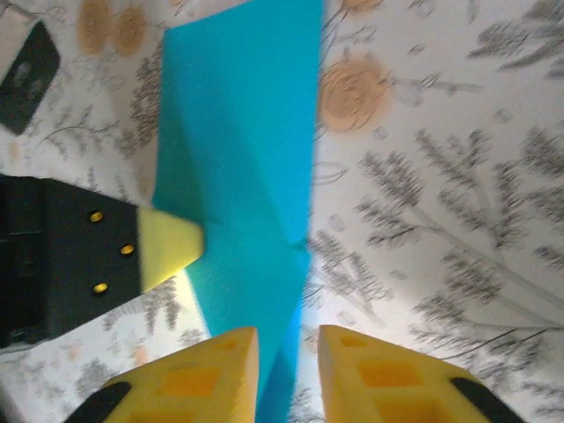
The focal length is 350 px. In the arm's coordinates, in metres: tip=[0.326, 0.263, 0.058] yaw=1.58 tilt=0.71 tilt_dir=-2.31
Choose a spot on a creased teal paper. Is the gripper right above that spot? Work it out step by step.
Creased teal paper: at (240, 68)
Going straight down, the gripper lands at: (350, 305)
Offset right in the picture ≈ -0.049 m
Offset up in the picture ≈ 0.102 m
Picture right, in the arm's axes = (cos(yaw), sin(yaw)) = (cos(1.58), sin(1.58)) = (-0.009, 1.000)
Picture up, in the arm's axes = (-sin(yaw), cos(yaw)) = (-1.000, -0.009)
Move = offset right × picture right + offset up × picture up = -0.049 × (-0.009, 1.000) + 0.102 × (-1.000, -0.009) = (-0.102, -0.050) m
Target = tip + move = (0.326, 0.263) + (-0.102, -0.050) = (0.224, 0.213) m
Length of the move = √((-0.102)² + (-0.050)²) = 0.114 m
Lined up (within 0.02 m)? 0.114 ≥ 0.02, so no
